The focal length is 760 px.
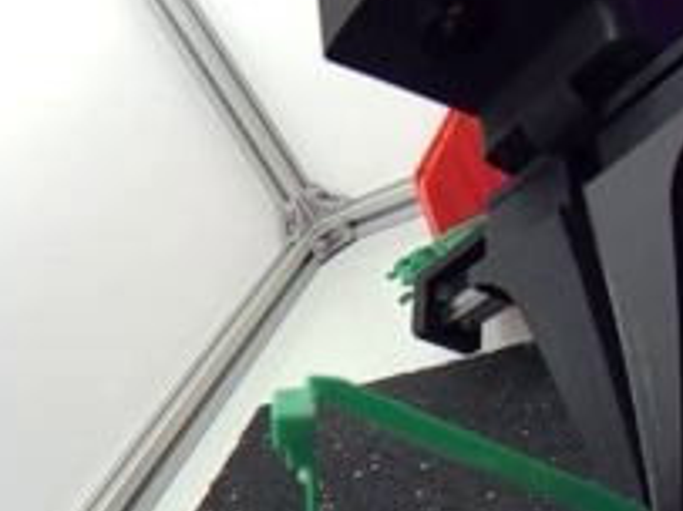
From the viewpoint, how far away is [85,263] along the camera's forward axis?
2.301 ft

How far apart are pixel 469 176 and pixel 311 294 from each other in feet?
0.886

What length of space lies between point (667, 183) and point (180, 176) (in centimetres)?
76.8

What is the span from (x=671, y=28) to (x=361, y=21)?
70 mm

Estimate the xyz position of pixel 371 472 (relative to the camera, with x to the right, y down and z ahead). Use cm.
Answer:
(2.0, 14.0, 48.0)

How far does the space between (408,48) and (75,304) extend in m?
0.590

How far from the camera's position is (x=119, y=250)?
2.432 feet

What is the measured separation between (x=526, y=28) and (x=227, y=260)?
0.739 meters

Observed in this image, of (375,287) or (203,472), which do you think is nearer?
(203,472)

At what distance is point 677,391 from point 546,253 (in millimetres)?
42

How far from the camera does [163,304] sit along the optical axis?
0.766m

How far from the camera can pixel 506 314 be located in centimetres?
58.6

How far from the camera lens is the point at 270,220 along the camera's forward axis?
0.959 metres

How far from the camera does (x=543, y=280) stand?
0.484 feet

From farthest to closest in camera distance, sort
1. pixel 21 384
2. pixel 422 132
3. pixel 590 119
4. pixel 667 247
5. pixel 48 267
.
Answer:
pixel 422 132 → pixel 48 267 → pixel 21 384 → pixel 590 119 → pixel 667 247

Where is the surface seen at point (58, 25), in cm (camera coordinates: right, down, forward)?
(-30.1, -25.5, 76.1)

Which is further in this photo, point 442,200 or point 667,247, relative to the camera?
point 442,200

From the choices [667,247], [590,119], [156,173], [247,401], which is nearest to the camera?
[667,247]

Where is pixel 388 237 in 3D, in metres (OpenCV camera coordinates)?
(0.055, -0.022, 0.896)

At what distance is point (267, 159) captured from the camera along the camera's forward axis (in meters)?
0.949

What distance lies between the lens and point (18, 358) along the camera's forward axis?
1.996 ft

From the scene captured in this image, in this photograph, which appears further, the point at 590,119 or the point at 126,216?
the point at 126,216

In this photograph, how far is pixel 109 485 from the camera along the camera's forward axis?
0.608 meters
